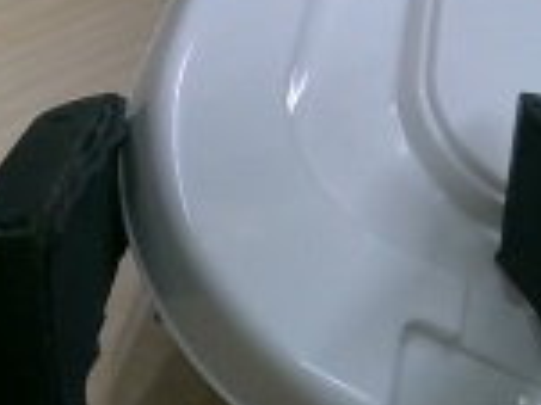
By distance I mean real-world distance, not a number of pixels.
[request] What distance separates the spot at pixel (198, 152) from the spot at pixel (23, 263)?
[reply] around 25 mm
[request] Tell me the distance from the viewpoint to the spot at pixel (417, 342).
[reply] around 85 mm
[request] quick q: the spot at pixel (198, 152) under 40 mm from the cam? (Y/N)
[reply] N
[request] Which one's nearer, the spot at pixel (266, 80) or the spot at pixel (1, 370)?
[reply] the spot at pixel (1, 370)
